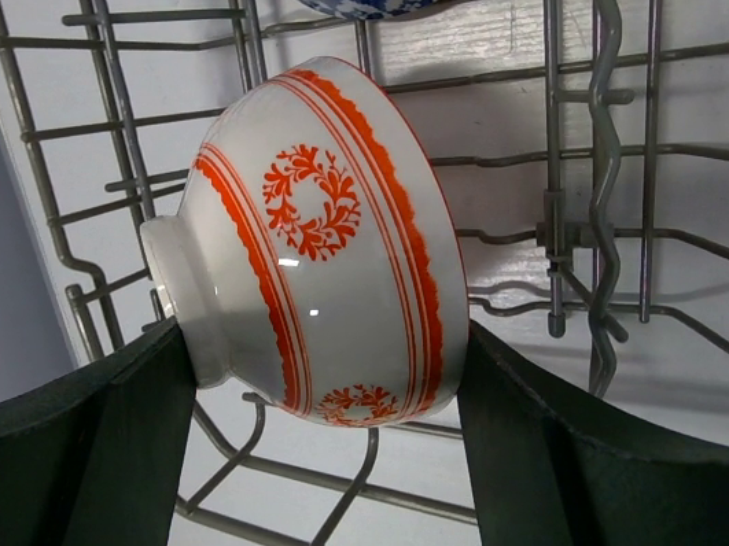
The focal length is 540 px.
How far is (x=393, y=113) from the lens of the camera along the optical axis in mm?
115

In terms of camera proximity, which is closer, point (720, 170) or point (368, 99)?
point (368, 99)

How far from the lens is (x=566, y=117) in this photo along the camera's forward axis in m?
0.187

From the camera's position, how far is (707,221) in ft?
0.594

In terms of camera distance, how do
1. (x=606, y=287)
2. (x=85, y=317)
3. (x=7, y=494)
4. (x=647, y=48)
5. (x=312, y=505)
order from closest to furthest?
(x=7, y=494) → (x=606, y=287) → (x=647, y=48) → (x=85, y=317) → (x=312, y=505)

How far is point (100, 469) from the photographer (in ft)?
0.282

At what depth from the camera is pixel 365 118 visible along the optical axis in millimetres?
114

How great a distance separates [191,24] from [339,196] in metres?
0.177

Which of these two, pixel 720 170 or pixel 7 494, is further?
pixel 720 170

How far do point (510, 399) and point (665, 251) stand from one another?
12.5 centimetres

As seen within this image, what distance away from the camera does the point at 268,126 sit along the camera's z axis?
11.7 cm

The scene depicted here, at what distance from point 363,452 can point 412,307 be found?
0.626 feet

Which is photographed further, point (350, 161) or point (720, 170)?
point (720, 170)

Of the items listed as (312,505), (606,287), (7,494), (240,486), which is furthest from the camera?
(240,486)

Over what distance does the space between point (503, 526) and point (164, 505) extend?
0.071 m

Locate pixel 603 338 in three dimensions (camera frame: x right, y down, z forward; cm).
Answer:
(6.5, 1.8, 14.8)

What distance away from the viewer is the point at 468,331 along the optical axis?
13.4cm

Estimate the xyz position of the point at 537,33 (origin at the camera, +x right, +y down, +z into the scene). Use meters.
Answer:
(0.059, -0.082, 0.183)

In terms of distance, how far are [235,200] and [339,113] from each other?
0.097 ft

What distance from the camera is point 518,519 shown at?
94 millimetres

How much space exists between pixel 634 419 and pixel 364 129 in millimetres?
74

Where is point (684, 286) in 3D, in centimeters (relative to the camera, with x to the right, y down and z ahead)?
(11.3, 0.5, 19.1)

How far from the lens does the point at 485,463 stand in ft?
0.386
